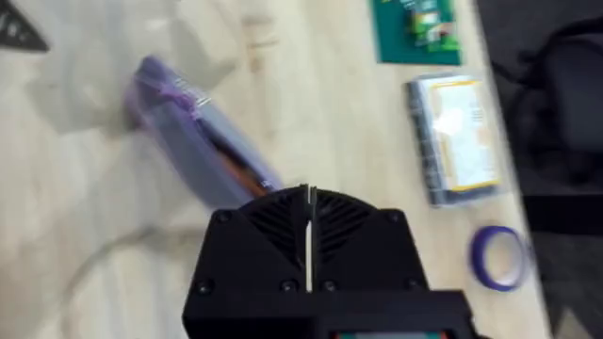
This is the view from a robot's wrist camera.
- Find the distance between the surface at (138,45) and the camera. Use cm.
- It's about 40.8 centimeters away.
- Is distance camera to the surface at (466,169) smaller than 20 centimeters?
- No.
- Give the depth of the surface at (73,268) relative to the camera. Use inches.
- That's 14.3 inches.
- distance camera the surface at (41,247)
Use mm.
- It's about 355 millimeters away.
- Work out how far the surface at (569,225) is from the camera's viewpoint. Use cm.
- It's 132.6 centimeters away.
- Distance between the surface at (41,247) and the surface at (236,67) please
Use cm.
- 29.3 centimeters
